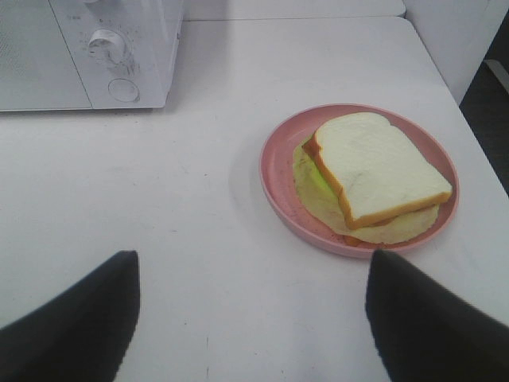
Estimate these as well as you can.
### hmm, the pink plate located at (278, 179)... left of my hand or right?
right

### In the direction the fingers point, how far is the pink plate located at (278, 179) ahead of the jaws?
approximately 317 mm

